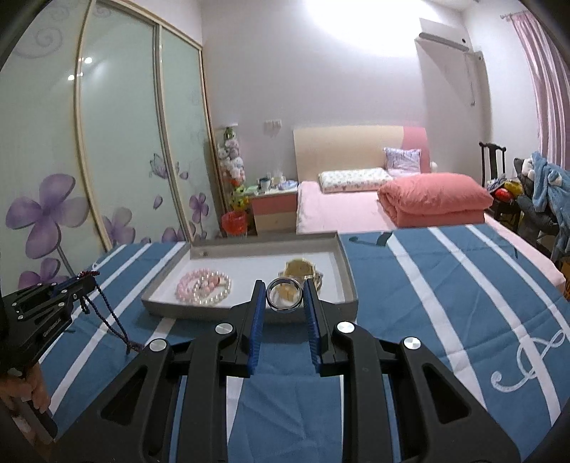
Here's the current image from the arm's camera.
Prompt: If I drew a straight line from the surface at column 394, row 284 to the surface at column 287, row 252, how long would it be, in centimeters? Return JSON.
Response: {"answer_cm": 21.7}

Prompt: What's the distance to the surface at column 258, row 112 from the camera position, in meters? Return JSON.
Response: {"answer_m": 2.048}

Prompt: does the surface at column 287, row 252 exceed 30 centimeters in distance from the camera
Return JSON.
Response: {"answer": true}

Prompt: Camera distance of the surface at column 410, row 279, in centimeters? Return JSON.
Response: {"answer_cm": 31.0}

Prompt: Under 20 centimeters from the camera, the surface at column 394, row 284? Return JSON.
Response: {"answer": false}

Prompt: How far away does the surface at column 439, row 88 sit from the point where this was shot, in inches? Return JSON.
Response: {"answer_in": 65.3}

